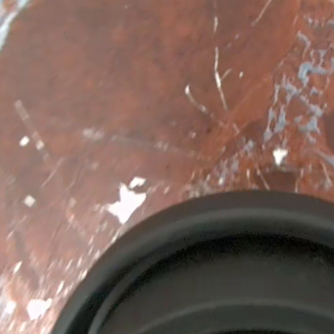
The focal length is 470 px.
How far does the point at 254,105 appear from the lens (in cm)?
14.1

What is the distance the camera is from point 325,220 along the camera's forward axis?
3.18 inches

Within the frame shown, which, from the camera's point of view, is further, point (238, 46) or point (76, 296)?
point (238, 46)

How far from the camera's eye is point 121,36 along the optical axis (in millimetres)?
148

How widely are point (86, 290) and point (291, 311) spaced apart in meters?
0.040

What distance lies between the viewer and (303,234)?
0.081 metres

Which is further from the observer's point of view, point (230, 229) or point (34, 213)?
point (34, 213)

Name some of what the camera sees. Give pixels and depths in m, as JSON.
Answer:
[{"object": "black lid", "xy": [257, 270], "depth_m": 0.077}]

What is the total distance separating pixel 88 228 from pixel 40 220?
0.055 feet

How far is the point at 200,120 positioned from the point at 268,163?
2.4 cm

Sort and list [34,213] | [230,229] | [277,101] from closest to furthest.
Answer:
1. [230,229]
2. [277,101]
3. [34,213]

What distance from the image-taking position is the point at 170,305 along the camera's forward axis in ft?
0.253

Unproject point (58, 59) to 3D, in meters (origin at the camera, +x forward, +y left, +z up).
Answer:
(0.155, 0.032, 0.031)

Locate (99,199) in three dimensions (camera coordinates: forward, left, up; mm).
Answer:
(160, 21, -10)

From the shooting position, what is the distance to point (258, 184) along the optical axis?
0.145m

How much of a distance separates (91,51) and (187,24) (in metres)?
0.031

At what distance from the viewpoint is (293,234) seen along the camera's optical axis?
0.270ft

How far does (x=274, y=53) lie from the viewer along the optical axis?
137mm
